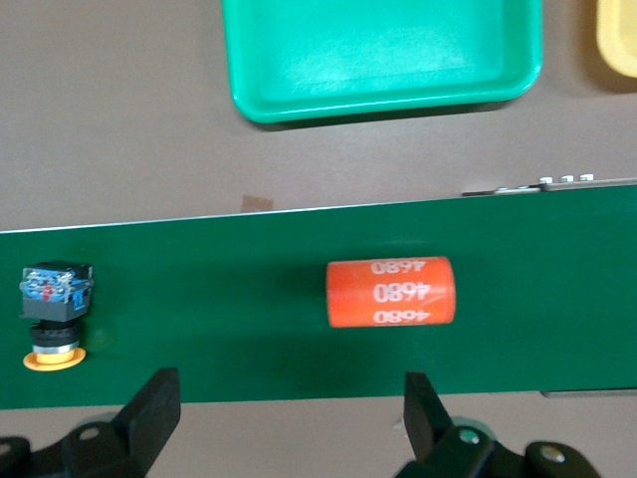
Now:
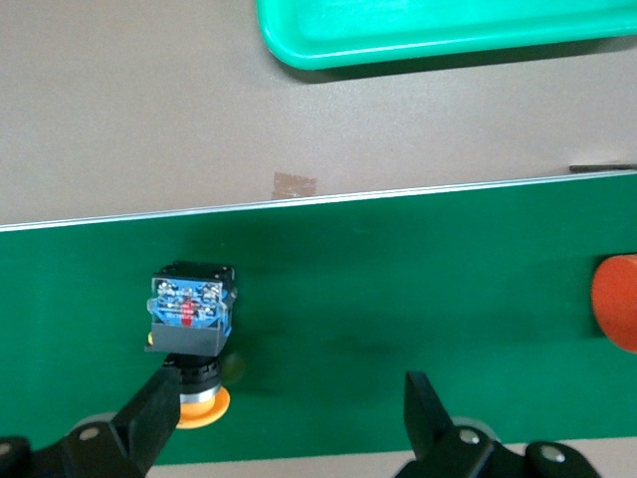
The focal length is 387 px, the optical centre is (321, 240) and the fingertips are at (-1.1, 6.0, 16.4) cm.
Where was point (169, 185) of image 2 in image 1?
[166, 203]
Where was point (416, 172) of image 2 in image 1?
[347, 195]
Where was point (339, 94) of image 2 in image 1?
[290, 139]
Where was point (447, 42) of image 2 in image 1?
[360, 105]
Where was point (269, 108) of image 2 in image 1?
[239, 148]
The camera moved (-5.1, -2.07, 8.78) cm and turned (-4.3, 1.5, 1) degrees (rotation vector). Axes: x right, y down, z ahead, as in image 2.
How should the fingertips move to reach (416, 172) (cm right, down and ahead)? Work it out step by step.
Match in image 1: (347, 195)
Lens distortion: small
Corrected for the turn = (347, 195) rotated by (4.3, -1.5, -1) degrees = (336, 165)
Disparity in x = 336 - 416 = -80 px
Pixels from centre = 336 - 321 = 15 px
Depth = (focal length · move right - pixels from centre · move ahead) / disparity = (387 · (-5.1) - 15 · 8.78) / (-80) = (-1973.7 - 131.7) / (-80) = -2105.4 / (-80) = 26.3 cm
Right of the camera = (x - centre x) · depth / focal length = (416 - 321) · 26.3 / 387 = 6.5 cm
Down from the camera = (y - centre y) · depth / focal length = (172 - 240) · 26.3 / 387 = -4.6 cm
From the fingertips = (right, down, depth) - fingertips = (6.5, -4.6, 26.3) - (-1.1, 6.0, 16.4) = (7.6, -10.6, 9.9) cm
Between the fingers? no
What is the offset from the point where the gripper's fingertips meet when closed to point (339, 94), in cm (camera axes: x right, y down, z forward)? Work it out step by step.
Match in image 1: (290, 139)
Lens distortion: small
Corrected for the turn = (290, 139) rotated by (4.3, -1.5, -1) degrees = (277, 108)
Disparity in x = 277 - 339 = -62 px
Pixels from centre = 277 - 321 = -44 px
Depth = (focal length · move right - pixels from centre · move ahead) / disparity = (387 · (-5.1) - (-44) · 8.78) / (-62) = (-1973.7 - (-386.32)) / (-62) = -1587.38 / (-62) = 25.6 cm
Right of the camera = (x - centre x) · depth / focal length = (339 - 321) · 25.6 / 387 = 1.2 cm
Down from the camera = (y - centre y) · depth / focal length = (94 - 240) · 25.6 / 387 = -9.7 cm
From the fingertips = (right, down, depth) - fingertips = (1.2, -9.7, 25.6) - (-1.1, 6.0, 16.4) = (2.3, -15.7, 9.2) cm
Between the fingers? no
